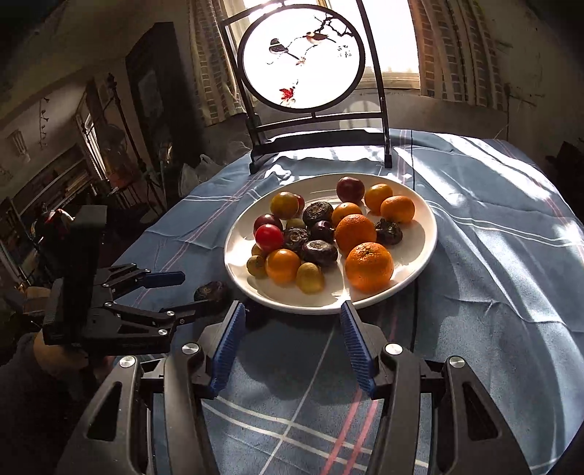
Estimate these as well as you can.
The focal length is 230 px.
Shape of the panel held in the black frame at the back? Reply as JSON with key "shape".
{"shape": "round"}
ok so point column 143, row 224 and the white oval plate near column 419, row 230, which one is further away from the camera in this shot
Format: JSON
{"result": "point column 143, row 224"}
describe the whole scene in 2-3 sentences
A large white plate of oranges and other round fruit, some of them dark and wrinkled, sits on a cloth-covered table in a sunlit room. Behind it stands a black frame holding a panel decorated with birds and branches, in front of a curtained window. Black gripper fingers reach in from the bottom, and another black gripper is at the left.
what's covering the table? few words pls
a blue cloth with white and red stripes
